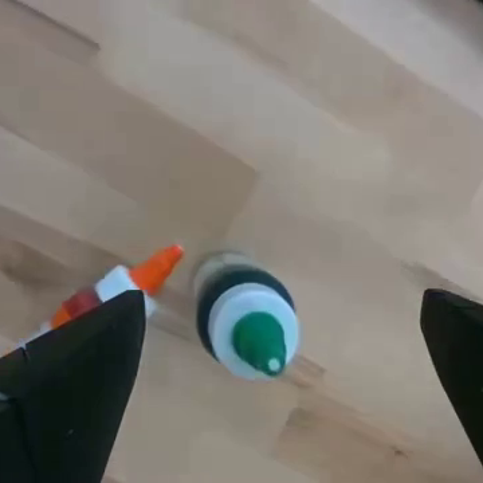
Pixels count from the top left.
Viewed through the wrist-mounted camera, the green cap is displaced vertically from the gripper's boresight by 13 mm down.
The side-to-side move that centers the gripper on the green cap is 9 mm to the left.
